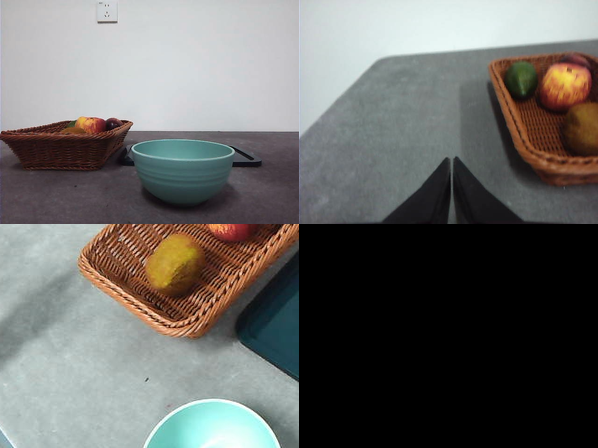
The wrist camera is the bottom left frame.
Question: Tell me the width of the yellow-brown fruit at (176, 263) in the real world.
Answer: A gripper closing on the yellow-brown fruit at (176, 263) needs an opening of about 2.2 inches.

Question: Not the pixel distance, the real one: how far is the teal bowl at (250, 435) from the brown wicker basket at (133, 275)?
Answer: The estimated distance from the brown wicker basket at (133, 275) to the teal bowl at (250, 435) is 10.3 inches.

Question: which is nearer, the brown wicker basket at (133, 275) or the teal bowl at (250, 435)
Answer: In this photo, of the brown wicker basket at (133, 275) and the teal bowl at (250, 435), the one closer to the camera is the teal bowl.

